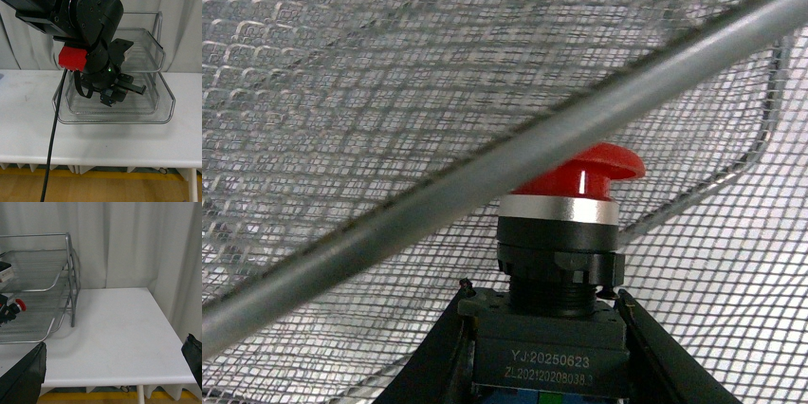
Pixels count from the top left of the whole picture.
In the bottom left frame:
the spot at pixel [141, 291] camera distance = 74.7 cm
the rack at [70, 265] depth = 53.8 cm
more remote of the spot at pixel [147, 239] and the spot at pixel [46, 380] = the spot at pixel [147, 239]
the button at [20, 305] depth estimate = 42.2 cm
the spot at pixel [13, 359] depth (from camera) = 41.7 cm
the spot at pixel [127, 250] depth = 68.0 cm
range the button at [20, 305] to the rack at [70, 265] = 20.2 cm
the spot at pixel [179, 281] camera distance = 71.3 cm
